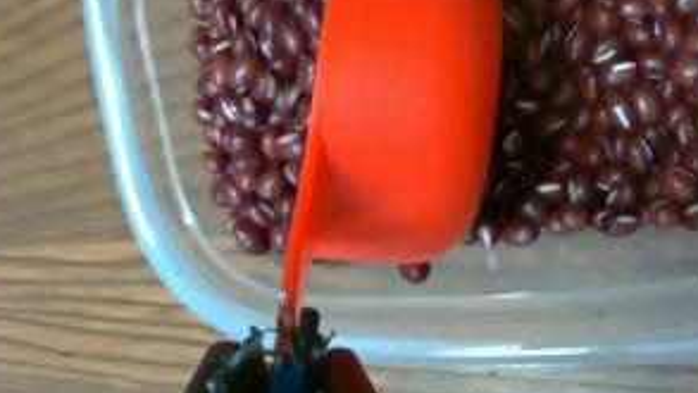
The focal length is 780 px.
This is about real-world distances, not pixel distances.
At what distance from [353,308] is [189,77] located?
0.305 feet

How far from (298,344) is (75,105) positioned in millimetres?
209

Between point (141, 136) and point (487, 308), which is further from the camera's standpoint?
point (487, 308)

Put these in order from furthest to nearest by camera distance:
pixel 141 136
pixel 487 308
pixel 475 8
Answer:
pixel 487 308 → pixel 141 136 → pixel 475 8

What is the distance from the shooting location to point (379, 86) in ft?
0.399

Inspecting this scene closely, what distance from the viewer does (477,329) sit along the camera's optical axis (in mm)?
220

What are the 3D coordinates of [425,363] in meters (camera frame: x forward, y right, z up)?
(0.230, 0.021, -0.047)

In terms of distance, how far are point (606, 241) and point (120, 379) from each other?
0.598 ft

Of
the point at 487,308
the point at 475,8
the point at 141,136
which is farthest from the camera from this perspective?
the point at 487,308

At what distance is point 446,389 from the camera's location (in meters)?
0.229

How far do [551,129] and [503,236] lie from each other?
28 millimetres

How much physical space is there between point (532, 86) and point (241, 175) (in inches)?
2.64

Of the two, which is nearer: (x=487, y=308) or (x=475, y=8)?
(x=475, y=8)

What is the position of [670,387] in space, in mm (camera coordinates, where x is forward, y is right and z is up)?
(201, 79, -46)

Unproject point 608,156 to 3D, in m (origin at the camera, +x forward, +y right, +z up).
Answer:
(0.160, 0.053, 0.009)

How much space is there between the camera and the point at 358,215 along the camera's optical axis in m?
0.125

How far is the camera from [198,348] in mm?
268

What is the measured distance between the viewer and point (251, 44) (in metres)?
0.175

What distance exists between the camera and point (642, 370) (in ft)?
0.666

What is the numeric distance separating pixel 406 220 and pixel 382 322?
0.112 meters

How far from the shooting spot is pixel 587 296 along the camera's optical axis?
0.205 metres

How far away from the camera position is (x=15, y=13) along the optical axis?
10.87 inches
